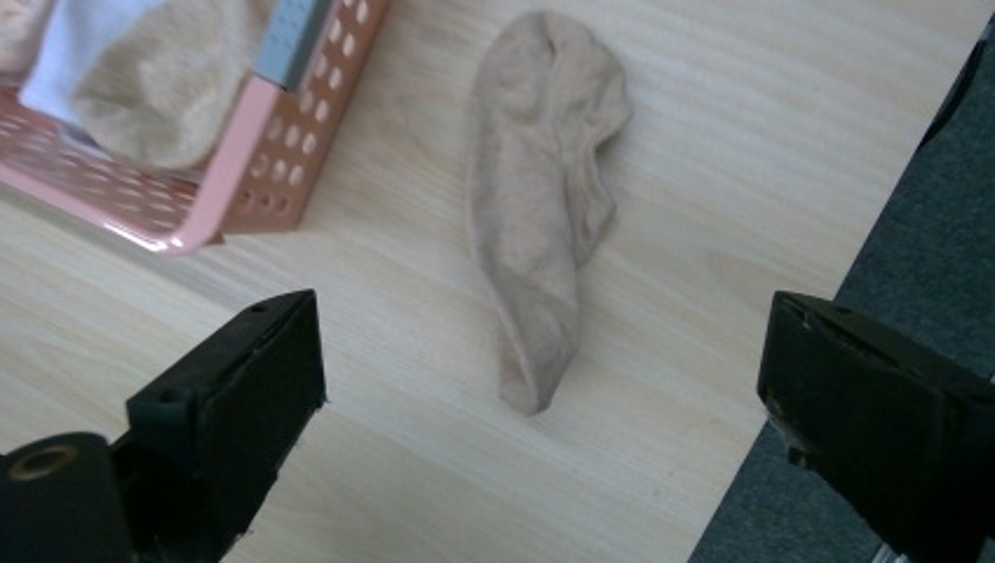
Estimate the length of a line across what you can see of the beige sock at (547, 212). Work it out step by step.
True size ≈ 6.3 cm
Endpoints: (469, 206), (610, 218)
Apparent size = √((610 - 469)² + (218 - 206)²) = 142 px
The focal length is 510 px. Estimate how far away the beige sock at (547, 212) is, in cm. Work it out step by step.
Distance from the camera = focal length · true size / apparent size = 510 · 6.3 / 142 = 22.6 cm
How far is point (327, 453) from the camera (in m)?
0.25
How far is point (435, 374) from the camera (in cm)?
24.4
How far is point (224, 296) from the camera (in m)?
0.25
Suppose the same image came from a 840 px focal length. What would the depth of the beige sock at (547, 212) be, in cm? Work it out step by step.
Distance from the camera = focal length · true size / apparent size = 840 · 6.3 / 142 = 37.3 cm
